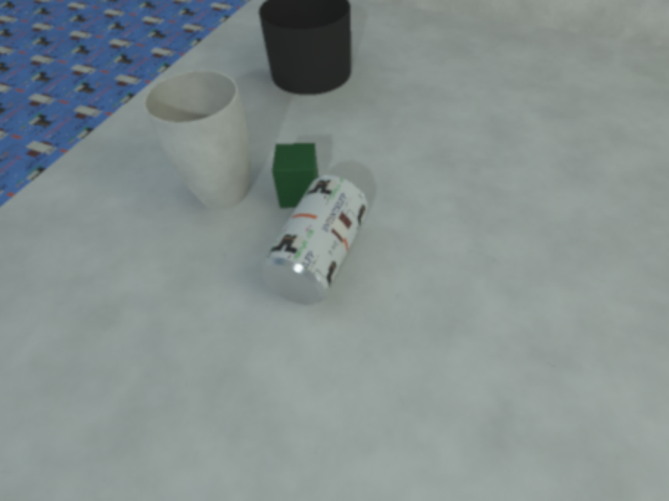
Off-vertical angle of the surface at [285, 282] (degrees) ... 0
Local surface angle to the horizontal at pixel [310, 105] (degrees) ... 0
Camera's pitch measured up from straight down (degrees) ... 40
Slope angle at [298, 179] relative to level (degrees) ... 90
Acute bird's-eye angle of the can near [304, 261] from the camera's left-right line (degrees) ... 67
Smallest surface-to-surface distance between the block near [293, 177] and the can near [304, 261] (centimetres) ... 0.7
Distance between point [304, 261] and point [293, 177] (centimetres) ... 13.0
